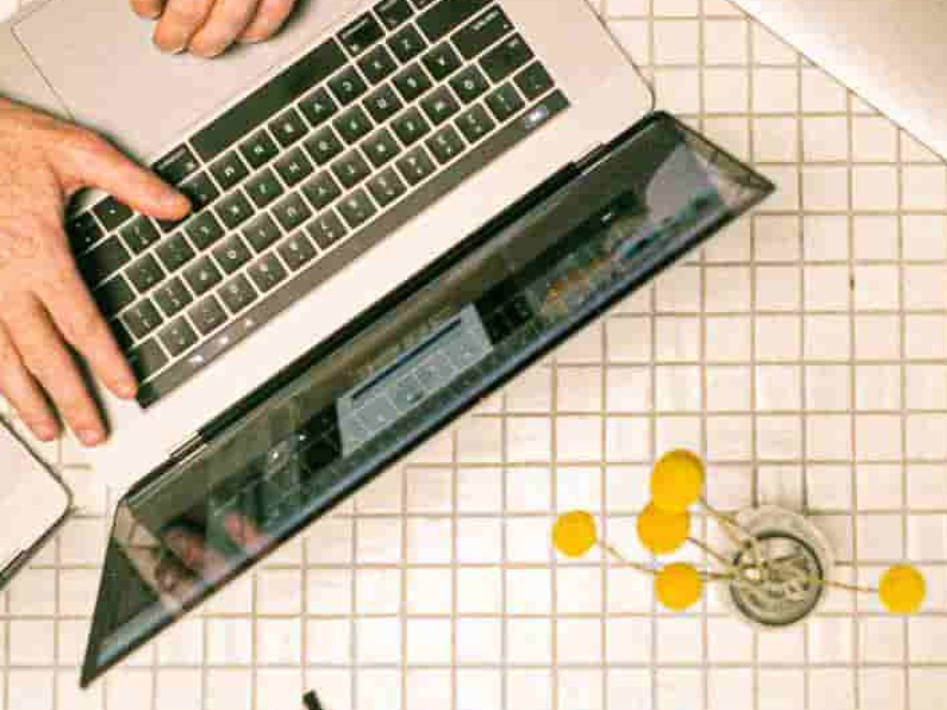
The estimated depth of the laptop screen at pixel (409, 374) from the camera is 82.4 centimeters.
Lengthwise, the laptop screen at pixel (409, 374) comes in at around 35.3 centimeters.
